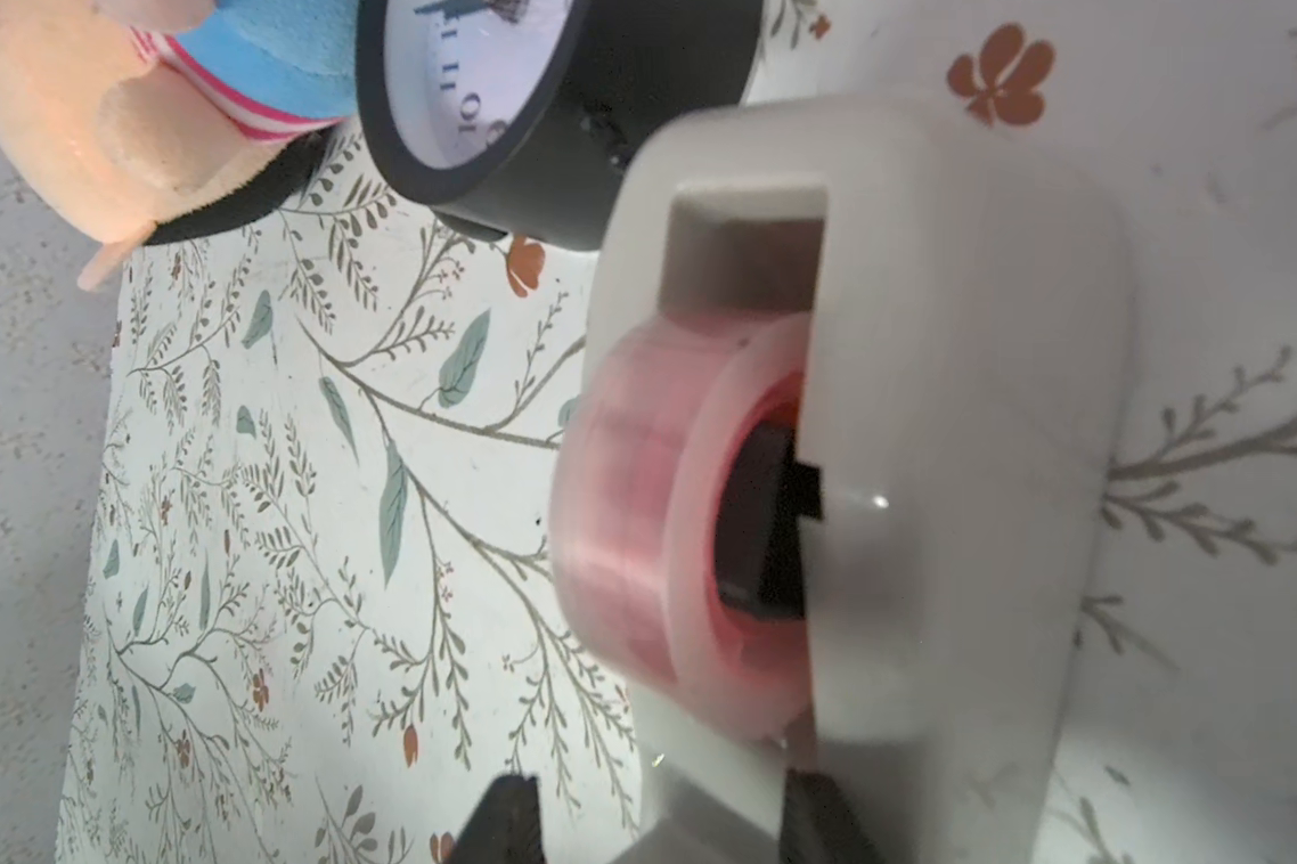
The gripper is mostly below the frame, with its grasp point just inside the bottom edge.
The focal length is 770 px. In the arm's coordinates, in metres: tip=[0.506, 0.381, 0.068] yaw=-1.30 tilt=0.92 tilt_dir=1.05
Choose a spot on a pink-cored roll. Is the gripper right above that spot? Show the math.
Pink-cored roll: at (704, 376)
Spot straight below the gripper: (736, 795)
Gap right in the image: about 0.018 m, after correcting for the viewing angle (in raw pixels, the point is left of the landing spot)
Gap up in the image: about 0.050 m
Image right, in the arm's axes = (cos(yaw), sin(yaw)) = (cos(-1.30), sin(-1.30)) = (0.267, -0.964)
Image up, in the arm's axes = (-sin(yaw), cos(yaw)) = (0.964, 0.267)
Move = gap right * image right + gap up * image up = 0.018 * (0.267, -0.964) + 0.050 * (0.964, 0.267) = (0.053, -0.004) m
Goal = tip + move = (0.506, 0.381) + (0.053, -0.004) = (0.559, 0.377) m
Distance to move = sqrt(0.053^2 + (-0.004)^2) = 0.053 m
Lined up (within 0.02 m)? 0.053 >= 0.02, so no
